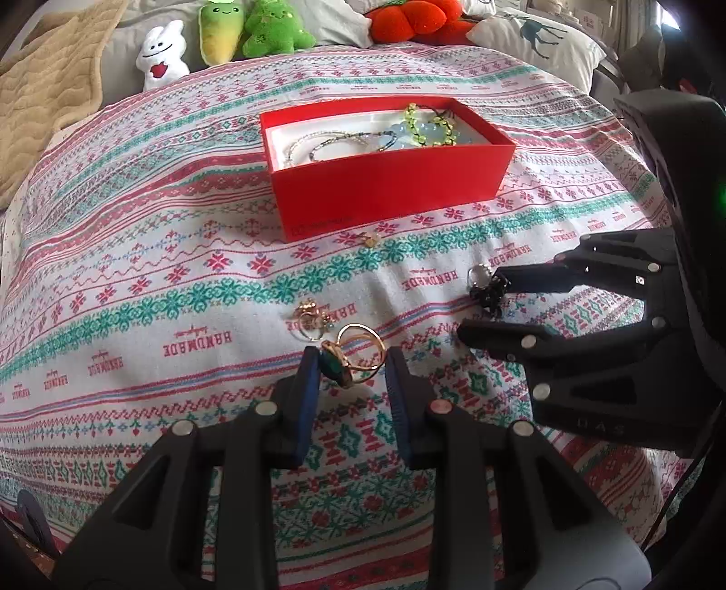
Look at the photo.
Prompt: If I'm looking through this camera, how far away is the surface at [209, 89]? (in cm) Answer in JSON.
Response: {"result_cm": 29.8}

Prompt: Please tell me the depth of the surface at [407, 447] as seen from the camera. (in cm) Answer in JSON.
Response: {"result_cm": 7.0}

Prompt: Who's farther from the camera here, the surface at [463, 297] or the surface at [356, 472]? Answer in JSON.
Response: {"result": "surface at [463, 297]"}

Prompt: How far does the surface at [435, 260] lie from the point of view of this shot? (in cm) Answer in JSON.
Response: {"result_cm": 17.2}

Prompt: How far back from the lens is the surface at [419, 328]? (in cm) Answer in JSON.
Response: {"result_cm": 14.5}

